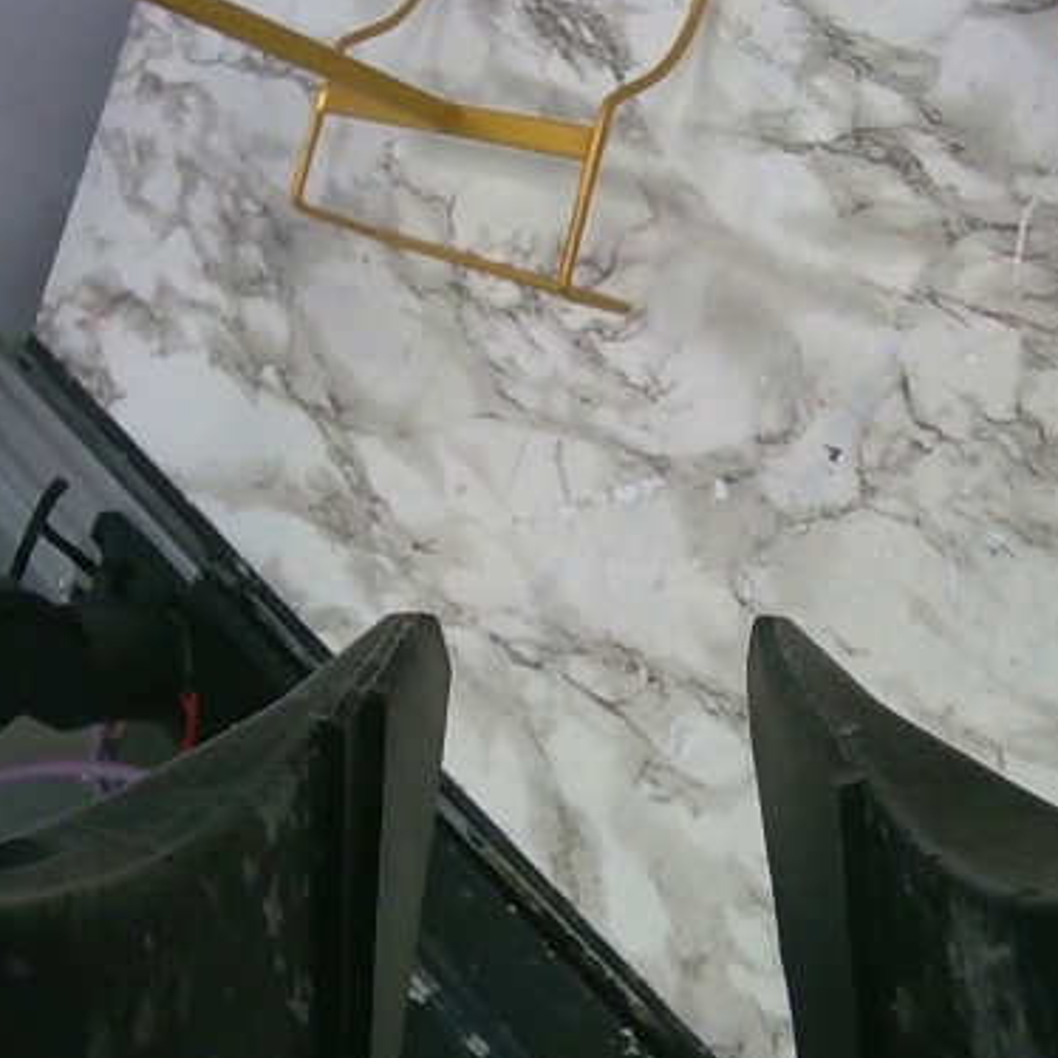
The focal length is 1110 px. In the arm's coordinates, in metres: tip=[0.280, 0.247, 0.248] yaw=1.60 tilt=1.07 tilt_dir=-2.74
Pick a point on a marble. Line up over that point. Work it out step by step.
Marble: at (937, 397)
Going straight down, the gripper lands at: (1050, 608)
Gap right in the picture: about -0.032 m
Gap up in the picture: about 0.069 m
Picture right, in the arm's axes = (cos(yaw), sin(yaw)) = (cos(1.60), sin(1.60)) = (-0.029, 1.000)
Picture up, in the arm's axes = (-sin(yaw), cos(yaw)) = (-1.000, -0.029)
Move = gap right * picture right + gap up * picture up = -0.032 * (-0.029, 1.000) + 0.069 * (-1.000, -0.029) = (-0.068, -0.034) m
Goal = tip + move = (0.280, 0.247) + (-0.068, -0.034) = (0.212, 0.213) m
Distance to move = sqrt((-0.068)^2 + (-0.034)^2) = 0.076 m
Lined up before moving (within 0.02 m)? 0.076 >= 0.02, so no
